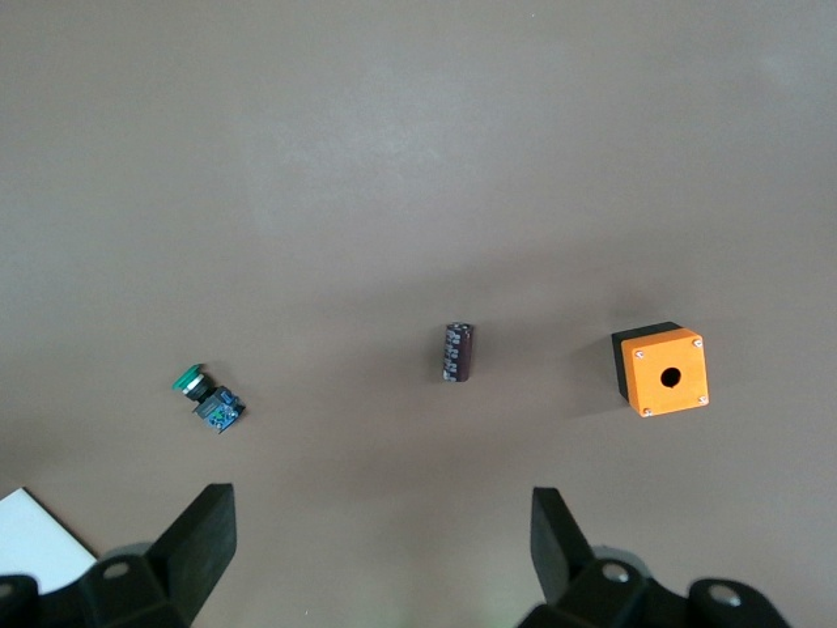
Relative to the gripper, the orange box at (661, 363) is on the right.
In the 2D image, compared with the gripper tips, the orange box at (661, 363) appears higher.
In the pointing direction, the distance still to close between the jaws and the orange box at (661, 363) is 0.348 m.
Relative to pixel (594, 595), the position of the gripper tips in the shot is higher.
